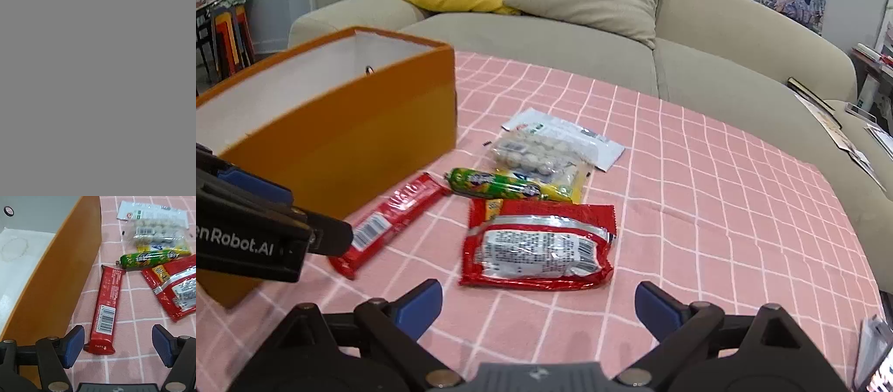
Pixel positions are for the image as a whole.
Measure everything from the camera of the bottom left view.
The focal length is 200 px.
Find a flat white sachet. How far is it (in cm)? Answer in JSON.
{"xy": [151, 211], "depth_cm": 36.7}
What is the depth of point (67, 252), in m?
0.191
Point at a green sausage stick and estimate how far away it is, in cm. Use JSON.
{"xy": [149, 260], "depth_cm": 27.9}
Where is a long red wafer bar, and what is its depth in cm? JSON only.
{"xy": [106, 309], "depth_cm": 23.4}
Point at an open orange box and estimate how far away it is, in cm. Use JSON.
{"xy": [73, 253], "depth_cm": 20.8}
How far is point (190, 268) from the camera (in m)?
0.263
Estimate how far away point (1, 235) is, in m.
0.333
